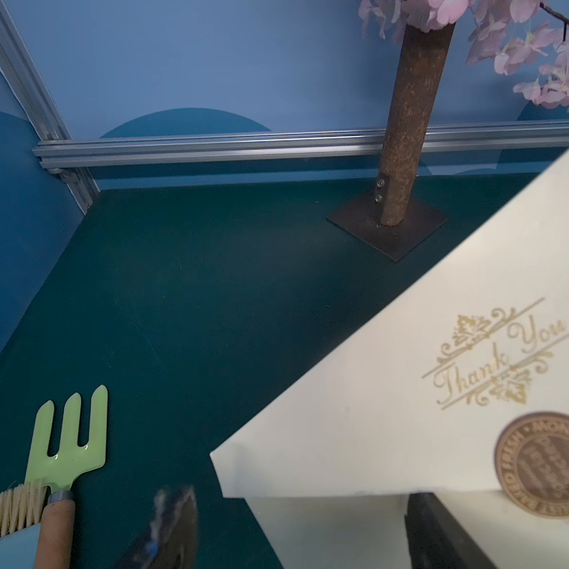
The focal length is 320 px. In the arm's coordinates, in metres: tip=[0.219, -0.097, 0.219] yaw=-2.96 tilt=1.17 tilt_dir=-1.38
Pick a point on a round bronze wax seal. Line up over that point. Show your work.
Round bronze wax seal: pixel (558, 466)
Going straight down, the gripper lands at: (304, 559)
Error right in the image ≈ 0.059 m
Error up in the image ≈ -0.003 m
Image right, in the arm's axes = (cos(yaw), sin(yaw)) = (cos(-2.96), sin(-2.96)) = (-0.984, -0.181)
Image up, in the arm's axes = (-sin(yaw), cos(yaw)) = (0.181, -0.984)
Move = error right × image right + error up × image up = 0.059 × (-0.984, -0.181) + (-0.003) × (0.181, -0.984) = (-0.059, -0.008) m
New position = tip + move = (0.219, -0.097) + (-0.059, -0.008) = (0.160, -0.105) m
Length of the move = √((-0.059)² + (-0.008)²) = 0.060 m
Lined up to begin with (within 0.02 m)? 0.060 ≥ 0.02, so no
